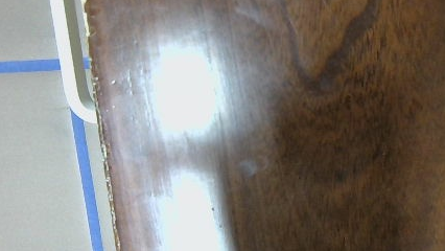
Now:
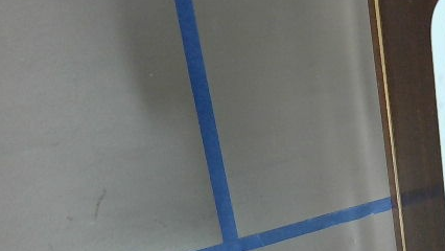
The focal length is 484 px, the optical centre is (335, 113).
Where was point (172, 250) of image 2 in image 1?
[24, 56]
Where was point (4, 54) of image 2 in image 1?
out of view
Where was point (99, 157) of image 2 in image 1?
out of view
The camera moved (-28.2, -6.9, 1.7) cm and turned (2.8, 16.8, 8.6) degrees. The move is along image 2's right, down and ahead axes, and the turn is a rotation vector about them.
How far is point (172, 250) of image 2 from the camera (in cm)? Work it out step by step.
In image 1: (24, 56)
Lens distortion: small
Corrected for the turn = (24, 56) rotated by (-2.8, -16.8, -8.6) degrees = (-236, 140)
Parallax in x = -236 - 172 = -408 px
Pixels from centre = -236 - 335 = -571 px
Depth = (focal length * move right - pixels from centre * move ahead) / parallax = (484 * (-28.2) - (-571) * 1.7) / (-408) = (-13648.8 - (-970.7)) / (-408) = -12678.1 / (-408) = 31.1 cm
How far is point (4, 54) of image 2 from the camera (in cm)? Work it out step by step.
In image 1: out of view, so can't triangulate
Depth by eye ~ 26.3 cm
